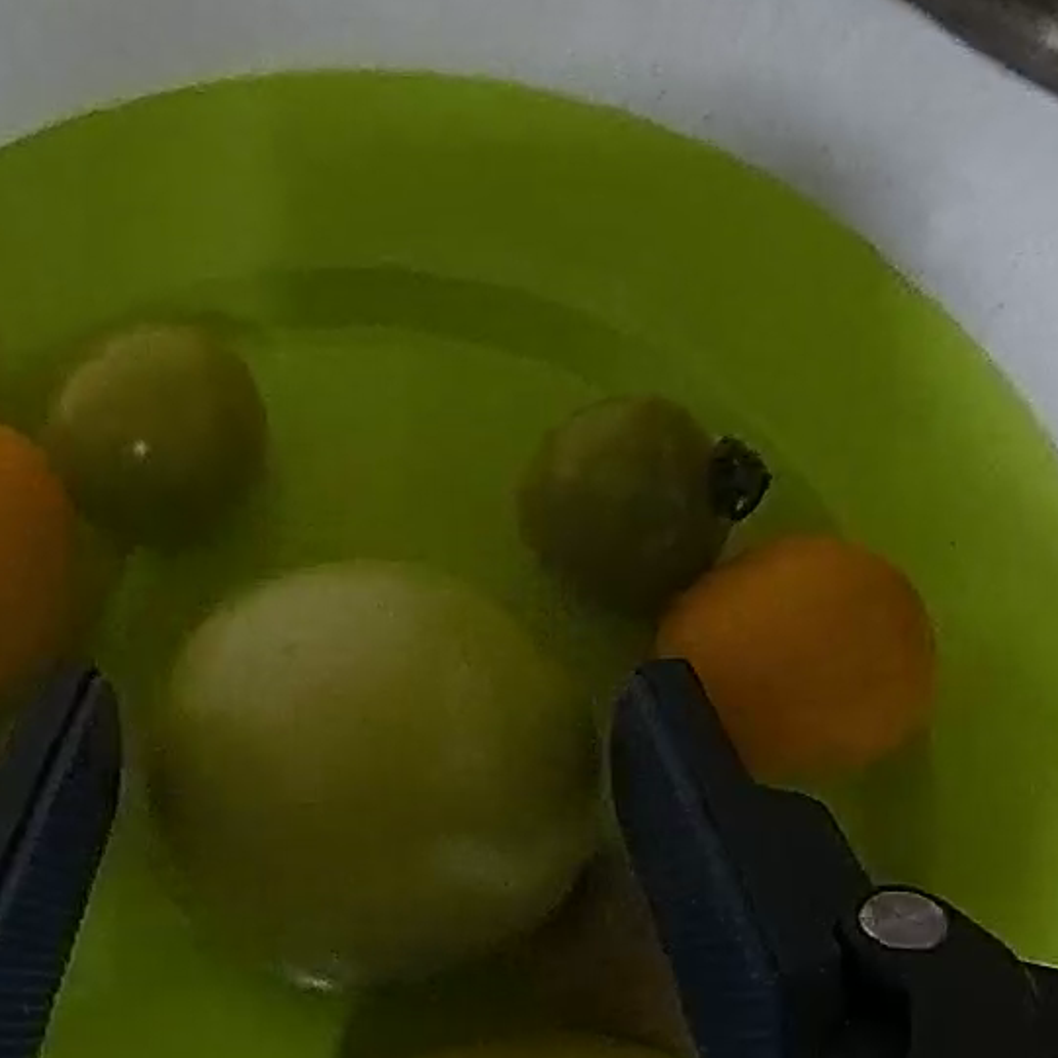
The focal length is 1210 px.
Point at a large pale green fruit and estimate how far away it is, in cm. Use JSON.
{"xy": [374, 769], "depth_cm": 10.2}
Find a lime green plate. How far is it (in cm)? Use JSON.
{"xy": [1035, 583], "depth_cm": 14.8}
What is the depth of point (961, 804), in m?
0.139
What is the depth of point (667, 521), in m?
0.144
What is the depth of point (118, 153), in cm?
18.5
